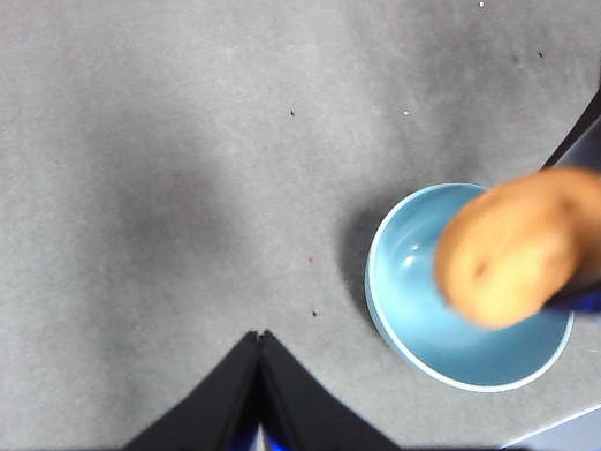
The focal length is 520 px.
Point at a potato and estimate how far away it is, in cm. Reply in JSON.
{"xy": [526, 260], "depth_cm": 20.7}
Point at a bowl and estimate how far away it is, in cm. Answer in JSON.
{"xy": [411, 313], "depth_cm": 34.3}
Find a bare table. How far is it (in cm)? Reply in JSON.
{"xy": [113, 173], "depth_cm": 35.0}
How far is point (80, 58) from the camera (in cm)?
37.3
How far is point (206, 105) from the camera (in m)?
0.374
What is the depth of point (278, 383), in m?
0.100
